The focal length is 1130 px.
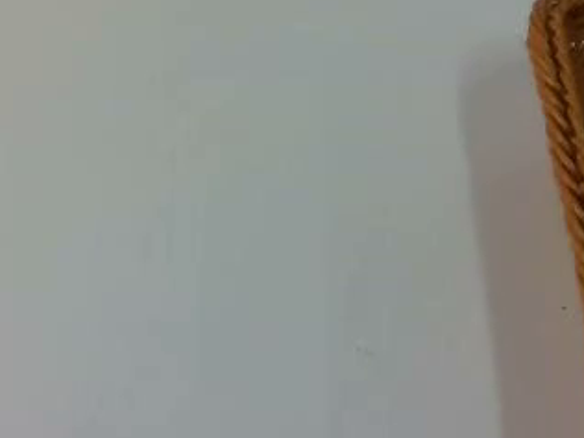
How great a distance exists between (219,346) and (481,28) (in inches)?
9.40

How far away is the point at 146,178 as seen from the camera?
0.537 m

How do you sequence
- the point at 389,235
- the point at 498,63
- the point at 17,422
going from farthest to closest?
the point at 498,63, the point at 389,235, the point at 17,422

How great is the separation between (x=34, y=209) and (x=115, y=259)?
5.2cm

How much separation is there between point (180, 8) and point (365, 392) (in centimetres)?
26.7

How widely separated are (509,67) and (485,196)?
3.57 inches

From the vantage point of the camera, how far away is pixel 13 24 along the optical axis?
0.618 m

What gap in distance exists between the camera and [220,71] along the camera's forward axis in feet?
1.924

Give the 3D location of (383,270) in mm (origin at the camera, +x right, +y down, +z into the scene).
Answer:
(40, 23, 495)

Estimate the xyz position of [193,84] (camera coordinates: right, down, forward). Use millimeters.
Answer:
(-51, -69, 580)

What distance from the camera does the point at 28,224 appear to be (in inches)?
20.43

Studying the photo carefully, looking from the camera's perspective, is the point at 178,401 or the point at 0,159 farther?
the point at 0,159

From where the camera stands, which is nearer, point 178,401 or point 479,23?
point 178,401

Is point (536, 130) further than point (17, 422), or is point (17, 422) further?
point (536, 130)

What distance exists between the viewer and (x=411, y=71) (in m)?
0.581

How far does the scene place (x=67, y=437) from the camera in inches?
17.40

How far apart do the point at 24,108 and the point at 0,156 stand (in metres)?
0.035

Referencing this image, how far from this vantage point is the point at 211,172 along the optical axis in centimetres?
53.8

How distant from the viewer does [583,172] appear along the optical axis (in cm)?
44.6

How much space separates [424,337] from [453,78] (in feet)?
0.530

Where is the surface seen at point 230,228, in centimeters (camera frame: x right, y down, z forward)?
(-2.8, 0.4, 51.4)

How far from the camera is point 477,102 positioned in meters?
0.563

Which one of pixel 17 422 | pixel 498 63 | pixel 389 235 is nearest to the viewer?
pixel 17 422
